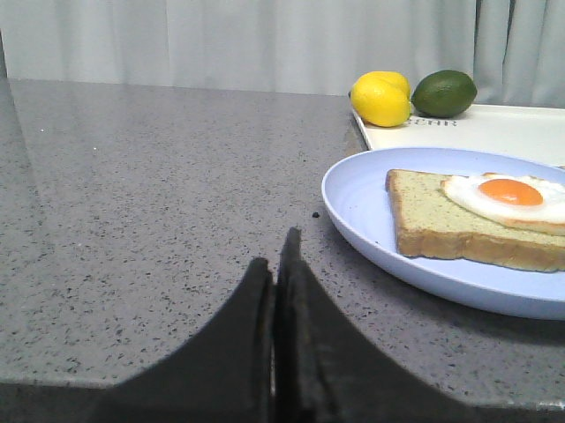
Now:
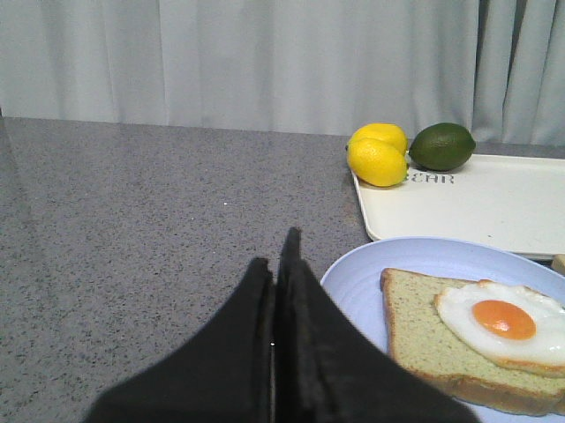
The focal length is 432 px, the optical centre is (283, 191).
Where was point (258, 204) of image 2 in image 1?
[262, 138]
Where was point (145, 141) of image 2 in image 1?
[149, 97]
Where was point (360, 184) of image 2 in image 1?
[364, 124]
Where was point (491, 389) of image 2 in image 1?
[500, 245]
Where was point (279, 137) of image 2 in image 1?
[282, 97]
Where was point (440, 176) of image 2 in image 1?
[442, 121]
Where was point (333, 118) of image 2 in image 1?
[335, 79]
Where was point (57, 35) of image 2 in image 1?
out of view
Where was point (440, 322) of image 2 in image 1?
[448, 200]
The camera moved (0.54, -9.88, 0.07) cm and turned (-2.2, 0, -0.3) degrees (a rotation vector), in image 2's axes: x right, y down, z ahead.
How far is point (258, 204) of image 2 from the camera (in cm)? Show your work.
Same point in image 1: (262, 138)
Lens distortion: small
With the camera's turn undone = (262, 138) rotated by (2.2, 0, 0.3) degrees = (262, 121)
Parallax in y = 121 − 204 = -83 px
Pixels from centre = 121 − 191 = -70 px
Depth = (focal length × move down − pixels from centre × move ahead) ÷ parallax = (432 × (-9.88) − (-70) × 0.07) ÷ (-83) = (-4268.16 − (-4.9)) ÷ (-83) = -4263.26 ÷ (-83) = 51.4 cm
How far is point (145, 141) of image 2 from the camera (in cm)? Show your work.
Same point in image 1: (149, 97)
Lens distortion: small
With the camera's turn undone = (149, 97) rotated by (2.2, 0, 0.3) degrees = (148, 79)
Parallax in y = 79 − 141 = -62 px
Pixels from centre = 79 − 191 = -112 px
Depth = (focal length × move down − pixels from centre × move ahead) ÷ parallax = (432 × (-9.88) − (-112) × 0.07) ÷ (-62) = (-4268.16 − (-7.84)) ÷ (-62) = -4260.32 ÷ (-62) = 68.7 cm
